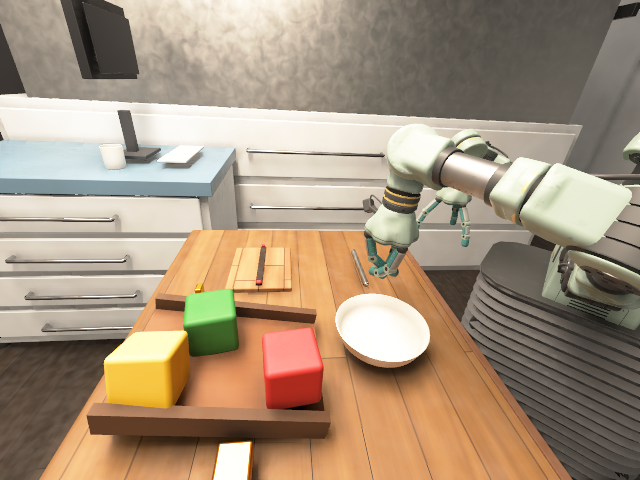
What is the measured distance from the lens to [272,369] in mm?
391

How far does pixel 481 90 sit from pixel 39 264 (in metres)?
2.412

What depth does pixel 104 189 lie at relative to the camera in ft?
3.706

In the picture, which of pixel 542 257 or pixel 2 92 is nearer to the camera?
pixel 542 257

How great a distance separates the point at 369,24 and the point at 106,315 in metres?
1.959

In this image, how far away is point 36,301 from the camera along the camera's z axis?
1.340 metres

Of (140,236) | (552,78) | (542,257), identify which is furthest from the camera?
(552,78)

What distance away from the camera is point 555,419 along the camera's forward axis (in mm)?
780

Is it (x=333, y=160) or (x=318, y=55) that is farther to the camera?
(x=333, y=160)

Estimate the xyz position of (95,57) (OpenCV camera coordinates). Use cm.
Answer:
(-82.8, -67.3, 109.8)

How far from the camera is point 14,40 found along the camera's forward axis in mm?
1440

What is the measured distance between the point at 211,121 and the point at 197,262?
1127mm

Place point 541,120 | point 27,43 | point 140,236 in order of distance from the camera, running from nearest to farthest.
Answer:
point 140,236
point 27,43
point 541,120

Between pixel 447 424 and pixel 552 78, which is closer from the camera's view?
pixel 447 424

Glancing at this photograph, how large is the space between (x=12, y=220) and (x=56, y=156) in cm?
40.1

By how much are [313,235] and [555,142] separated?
1.884 metres

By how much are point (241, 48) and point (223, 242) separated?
3.877 ft

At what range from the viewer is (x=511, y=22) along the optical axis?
1614 mm

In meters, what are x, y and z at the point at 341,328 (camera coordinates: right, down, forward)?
(0.043, 0.177, 0.596)

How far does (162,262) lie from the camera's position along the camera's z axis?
1310 mm

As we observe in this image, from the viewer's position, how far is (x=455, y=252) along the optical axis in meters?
2.247

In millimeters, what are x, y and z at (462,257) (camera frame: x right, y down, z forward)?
(1090, 134, 2277)

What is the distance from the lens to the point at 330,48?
5.205 feet
